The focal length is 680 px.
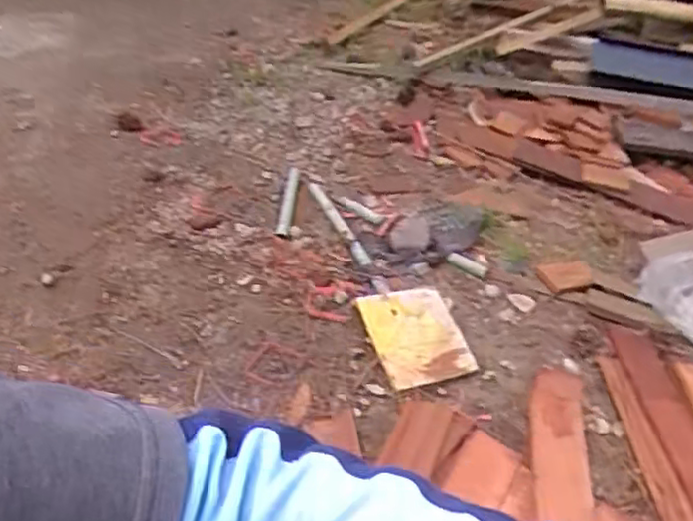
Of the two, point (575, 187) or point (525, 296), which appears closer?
point (525, 296)

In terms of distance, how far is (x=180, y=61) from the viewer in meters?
2.046

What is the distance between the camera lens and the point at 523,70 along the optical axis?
192.1cm

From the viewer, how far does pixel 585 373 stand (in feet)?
3.301

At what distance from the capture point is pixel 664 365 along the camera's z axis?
998 mm

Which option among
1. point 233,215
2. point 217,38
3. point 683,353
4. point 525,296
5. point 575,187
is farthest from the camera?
point 217,38

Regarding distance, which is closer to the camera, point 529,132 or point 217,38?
point 529,132

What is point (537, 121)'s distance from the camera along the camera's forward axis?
1577mm

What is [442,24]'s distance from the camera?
2.256m

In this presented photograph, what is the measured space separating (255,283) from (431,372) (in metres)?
0.334

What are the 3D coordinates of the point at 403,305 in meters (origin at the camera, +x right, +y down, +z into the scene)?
(0.089, 0.071, 1.067)

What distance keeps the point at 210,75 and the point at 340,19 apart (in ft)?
1.618

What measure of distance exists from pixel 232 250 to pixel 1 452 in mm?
1040

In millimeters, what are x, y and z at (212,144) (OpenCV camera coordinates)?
(-305, -264, 1561)

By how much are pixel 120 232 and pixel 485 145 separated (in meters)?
0.833

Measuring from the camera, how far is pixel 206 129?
1.578 metres

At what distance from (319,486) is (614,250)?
115.6 cm

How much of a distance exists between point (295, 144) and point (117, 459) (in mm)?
1399

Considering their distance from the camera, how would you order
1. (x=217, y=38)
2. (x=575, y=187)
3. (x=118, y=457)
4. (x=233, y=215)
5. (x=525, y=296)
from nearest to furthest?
(x=118, y=457) → (x=525, y=296) → (x=233, y=215) → (x=575, y=187) → (x=217, y=38)

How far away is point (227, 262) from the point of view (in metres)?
1.191

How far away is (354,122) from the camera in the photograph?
1.656 metres

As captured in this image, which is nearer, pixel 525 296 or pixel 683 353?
pixel 683 353

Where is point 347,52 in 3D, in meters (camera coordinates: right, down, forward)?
(0.004, -0.624, 2.048)
